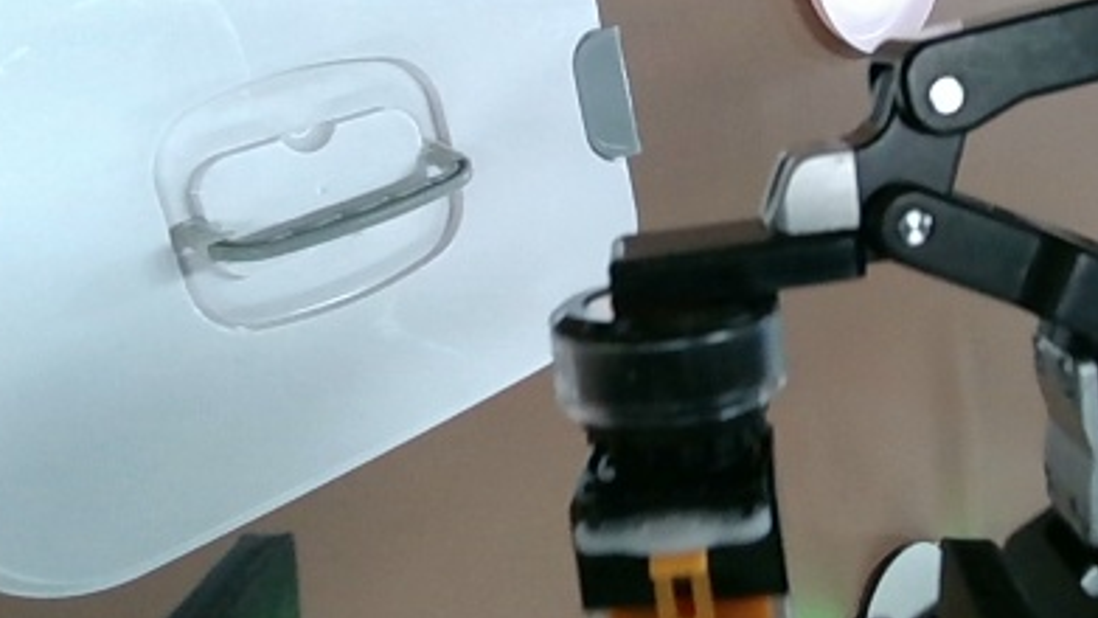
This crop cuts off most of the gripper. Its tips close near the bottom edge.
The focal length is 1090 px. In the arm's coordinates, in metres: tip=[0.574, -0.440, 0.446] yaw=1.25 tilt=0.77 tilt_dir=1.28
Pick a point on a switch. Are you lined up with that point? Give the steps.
Switch: pixel (678, 557)
Going straight down, the gripper lands at: (617, 597)
Offset right in the picture ≈ -0.006 m (measured in the arm's xy plane; from this camera angle, the point appears right of the landing spot)
Offset up in the picture ≈ 0.014 m
Picture right, in the arm's axes = (cos(yaw), sin(yaw)) = (cos(1.25), sin(1.25)) = (0.315, 0.949)
Picture up, in the arm's axes = (-sin(yaw), cos(yaw)) = (-0.949, 0.315)
Move = offset right × picture right + offset up × picture up = -0.006 × (0.315, 0.949) + 0.014 × (-0.949, 0.315) = (-0.015, -0.001) m
New position = tip + move = (0.574, -0.440) + (-0.015, -0.001) = (0.559, -0.441) m
Distance to move = √((-0.015)² + (-0.001)²) = 0.015 m
Lined up (within 0.02 m)? 0.015 < 0.02, so yes
